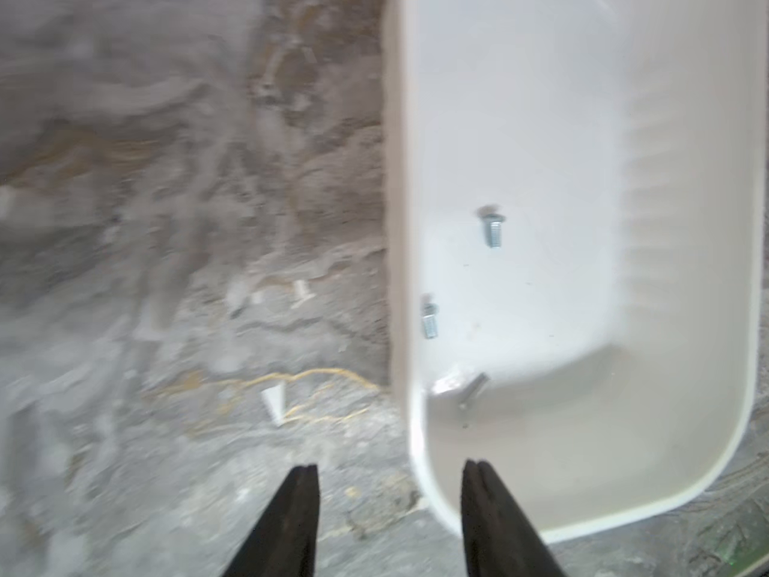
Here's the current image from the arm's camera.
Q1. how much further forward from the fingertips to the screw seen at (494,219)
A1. The gripper's remaining advance to be level with the screw seen at (494,219) is 127 mm.

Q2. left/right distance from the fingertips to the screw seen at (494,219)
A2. The horizontal offset in the image from the tool tip to the screw seen at (494,219) is 53 mm to the right.

